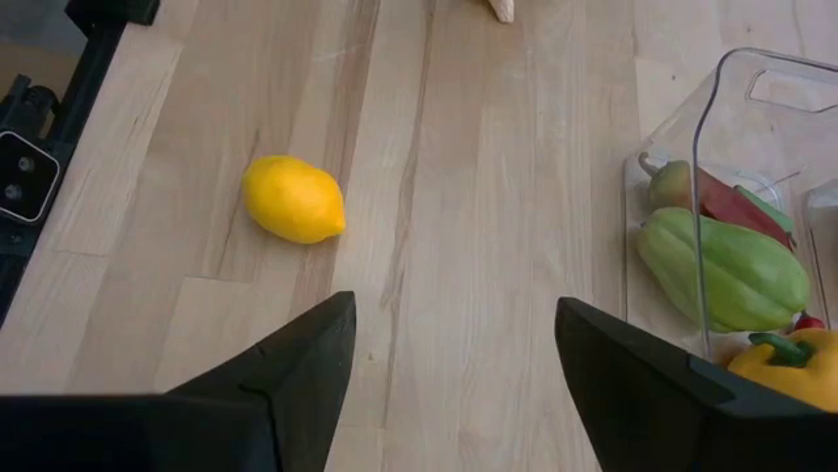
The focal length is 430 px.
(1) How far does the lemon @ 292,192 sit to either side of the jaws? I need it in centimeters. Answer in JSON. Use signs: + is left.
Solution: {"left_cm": 8.7}
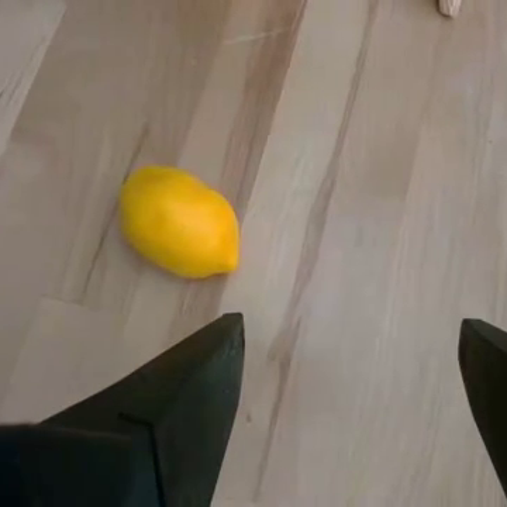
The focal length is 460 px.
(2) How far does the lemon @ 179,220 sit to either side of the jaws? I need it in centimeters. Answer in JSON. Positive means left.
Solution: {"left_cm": 7.6}
